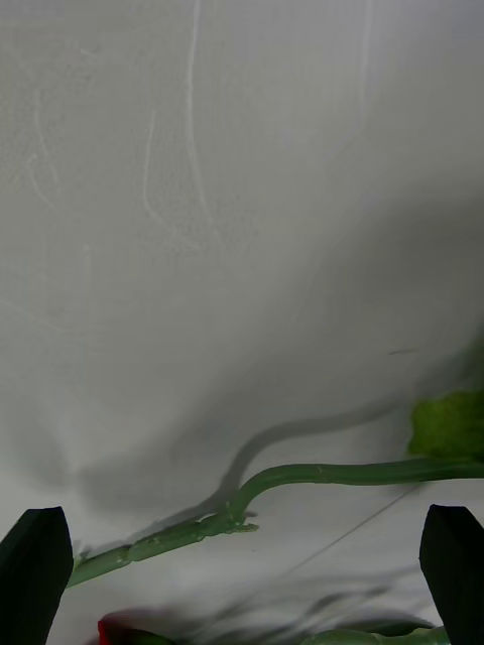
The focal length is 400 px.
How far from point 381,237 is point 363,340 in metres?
0.023

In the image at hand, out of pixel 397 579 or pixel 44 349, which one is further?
pixel 397 579

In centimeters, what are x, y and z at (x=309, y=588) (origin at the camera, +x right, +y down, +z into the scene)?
(2.5, 9.3, 13.8)

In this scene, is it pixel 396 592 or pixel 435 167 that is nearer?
pixel 435 167

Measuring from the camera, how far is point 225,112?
65 millimetres

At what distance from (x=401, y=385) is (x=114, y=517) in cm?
9.2

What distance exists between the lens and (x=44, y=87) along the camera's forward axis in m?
0.063

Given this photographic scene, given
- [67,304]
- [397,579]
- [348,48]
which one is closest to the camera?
[348,48]

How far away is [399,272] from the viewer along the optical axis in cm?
7.9

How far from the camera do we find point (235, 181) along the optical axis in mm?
70

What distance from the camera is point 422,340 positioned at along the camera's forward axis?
0.086 m

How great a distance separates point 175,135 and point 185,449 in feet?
0.248

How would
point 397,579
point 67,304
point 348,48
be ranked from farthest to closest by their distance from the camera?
point 397,579, point 67,304, point 348,48

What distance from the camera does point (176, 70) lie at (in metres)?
0.062

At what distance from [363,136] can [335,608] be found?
15.9cm

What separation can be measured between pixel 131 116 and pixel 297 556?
13.3 centimetres

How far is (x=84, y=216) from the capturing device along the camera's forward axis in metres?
0.074

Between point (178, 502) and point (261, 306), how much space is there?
68 millimetres

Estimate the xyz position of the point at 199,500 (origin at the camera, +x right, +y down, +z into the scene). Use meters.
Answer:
(-0.011, 0.051, 0.115)

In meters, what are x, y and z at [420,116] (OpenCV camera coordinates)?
(0.030, -0.034, 0.065)

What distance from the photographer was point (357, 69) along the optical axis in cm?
6.2

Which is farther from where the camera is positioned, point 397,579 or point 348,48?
point 397,579

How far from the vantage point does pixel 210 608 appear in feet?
0.481
